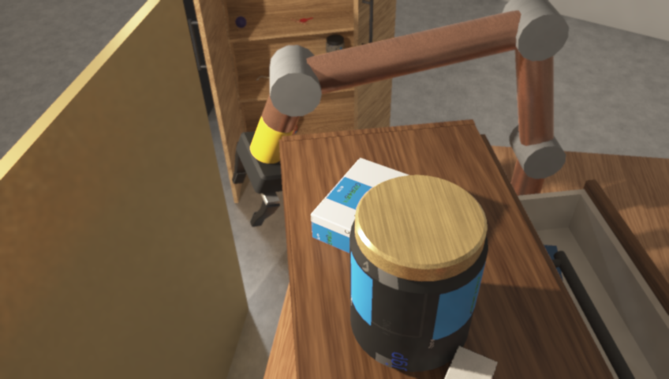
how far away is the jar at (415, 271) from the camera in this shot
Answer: About 12.7 inches from the camera.
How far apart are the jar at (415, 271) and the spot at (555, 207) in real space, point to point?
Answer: About 17.2 inches apart.
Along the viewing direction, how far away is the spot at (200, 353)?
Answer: About 51.6 inches.
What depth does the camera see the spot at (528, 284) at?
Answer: Looks like 17.7 inches.
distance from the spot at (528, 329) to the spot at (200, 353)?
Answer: Around 41.0 inches, point to point.
